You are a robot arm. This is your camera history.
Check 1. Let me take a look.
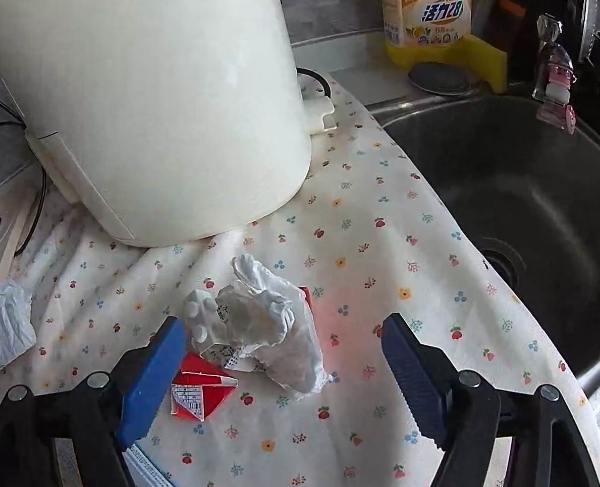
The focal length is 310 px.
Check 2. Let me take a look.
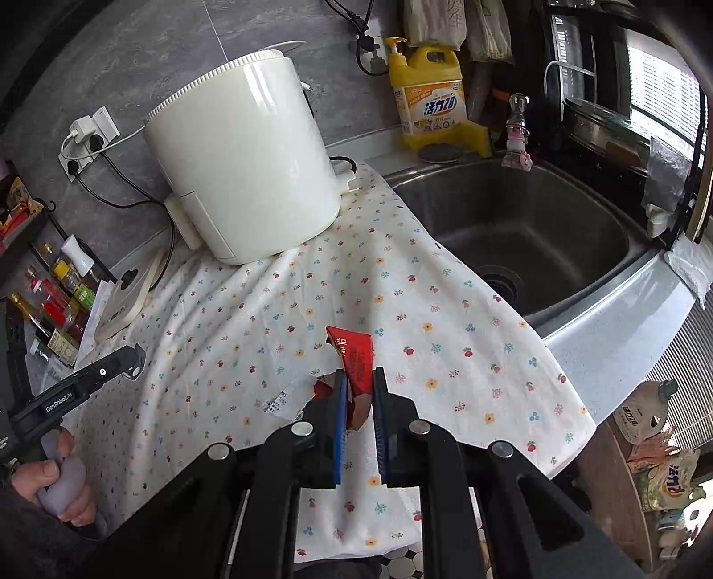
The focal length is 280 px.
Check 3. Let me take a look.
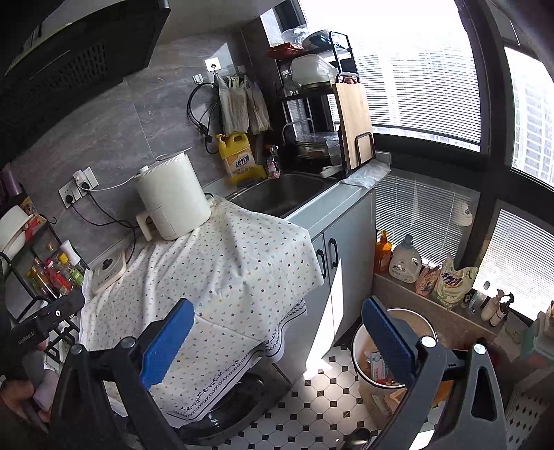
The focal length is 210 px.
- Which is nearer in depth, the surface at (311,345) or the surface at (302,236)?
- I'd say the surface at (302,236).
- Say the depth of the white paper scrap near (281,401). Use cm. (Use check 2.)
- Estimated at 22.0 centimeters.
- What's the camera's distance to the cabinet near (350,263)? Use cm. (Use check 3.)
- Estimated at 79.2 centimeters.
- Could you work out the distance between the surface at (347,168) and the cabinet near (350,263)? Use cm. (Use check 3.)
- I get 36.1 centimeters.
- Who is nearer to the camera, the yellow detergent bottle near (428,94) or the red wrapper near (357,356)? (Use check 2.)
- The red wrapper, by the look of it.
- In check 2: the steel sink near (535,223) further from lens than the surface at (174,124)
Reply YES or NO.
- YES
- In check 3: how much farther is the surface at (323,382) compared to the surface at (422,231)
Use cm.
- 15.9 centimeters.
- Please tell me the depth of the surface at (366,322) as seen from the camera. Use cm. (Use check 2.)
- Around 23.3 centimeters.
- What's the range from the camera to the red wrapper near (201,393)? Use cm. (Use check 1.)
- I'd say 17.0 centimeters.
